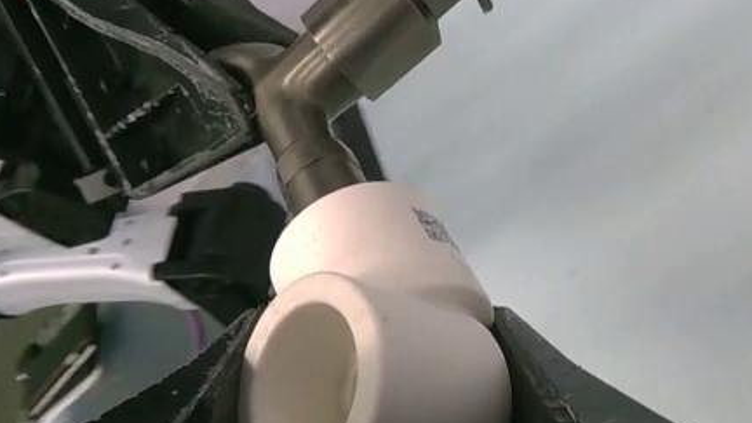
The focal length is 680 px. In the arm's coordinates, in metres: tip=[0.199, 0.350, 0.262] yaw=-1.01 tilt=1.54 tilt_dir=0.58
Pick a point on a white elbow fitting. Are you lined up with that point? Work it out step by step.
White elbow fitting: pixel (397, 343)
Where the gripper would land, going straight down: (381, 319)
Error right in the picture ≈ 0.027 m
Error up in the picture ≈ -0.027 m
Picture right, in the arm's axes = (cos(yaw), sin(yaw)) = (cos(-1.01), sin(-1.01)) = (0.532, -0.847)
Picture up, in the arm's axes = (-sin(yaw), cos(yaw)) = (0.847, 0.532)
Move = error right * picture right + error up * picture up = 0.027 * (0.532, -0.847) + (-0.027) * (0.847, 0.532) = (-0.009, -0.037) m
Goal = tip + move = (0.199, 0.350) + (-0.009, -0.037) = (0.190, 0.313) m
Distance to move = sqrt((-0.009)^2 + (-0.037)^2) = 0.038 m
Lined up (within 0.02 m)? 0.038 >= 0.02, so no
